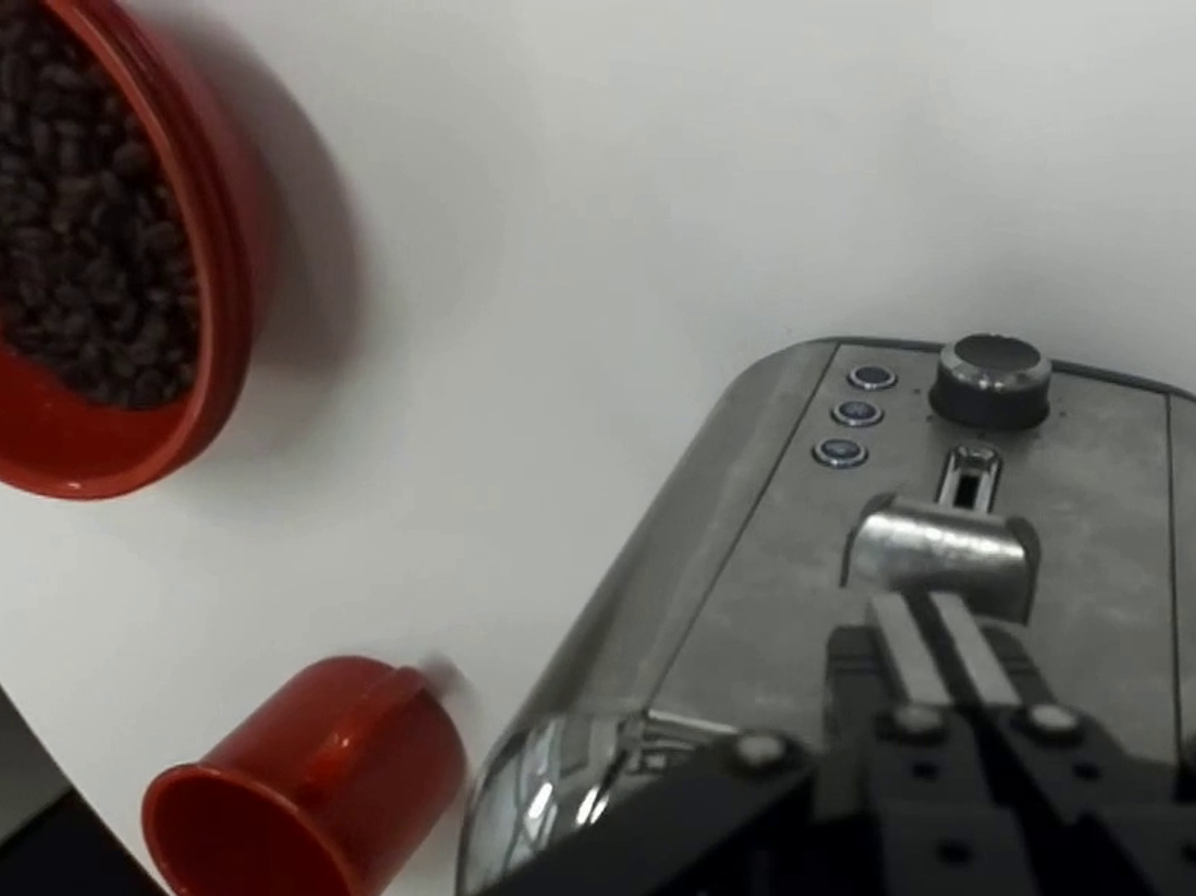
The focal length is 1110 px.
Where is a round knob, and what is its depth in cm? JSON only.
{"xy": [993, 369], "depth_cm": 25.8}
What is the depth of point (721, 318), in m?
0.337
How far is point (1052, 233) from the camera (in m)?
0.296
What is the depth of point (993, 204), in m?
0.297
